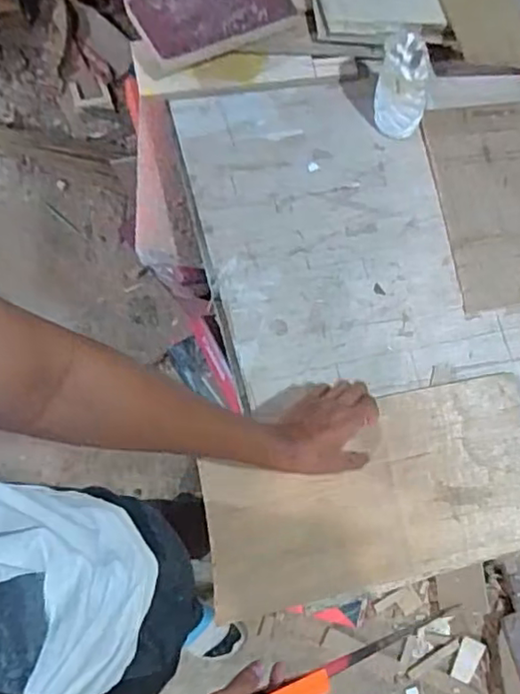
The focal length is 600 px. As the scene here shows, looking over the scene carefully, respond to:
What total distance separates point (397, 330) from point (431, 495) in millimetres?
218

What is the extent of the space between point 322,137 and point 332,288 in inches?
8.52

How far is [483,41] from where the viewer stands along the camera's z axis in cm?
89.0

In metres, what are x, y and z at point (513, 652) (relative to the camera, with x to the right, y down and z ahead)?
(0.546, 0.660, 1.108)

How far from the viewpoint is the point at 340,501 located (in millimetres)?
689

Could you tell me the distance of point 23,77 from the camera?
1.73 m

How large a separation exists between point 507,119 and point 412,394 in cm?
42.2

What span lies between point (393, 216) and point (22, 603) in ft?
2.04

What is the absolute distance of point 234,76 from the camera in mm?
901

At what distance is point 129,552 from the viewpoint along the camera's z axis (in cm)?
54.8

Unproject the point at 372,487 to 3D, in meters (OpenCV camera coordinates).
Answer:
(0.141, 0.171, 0.688)

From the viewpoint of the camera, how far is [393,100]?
79.3 cm

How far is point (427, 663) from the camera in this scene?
118.8 cm

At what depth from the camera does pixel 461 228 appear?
80.5cm

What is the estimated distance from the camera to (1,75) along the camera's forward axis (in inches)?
68.43

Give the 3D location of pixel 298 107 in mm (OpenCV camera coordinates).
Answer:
(71, -306, 883)

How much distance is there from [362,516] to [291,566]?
100 mm

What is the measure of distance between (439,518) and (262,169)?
1.649ft
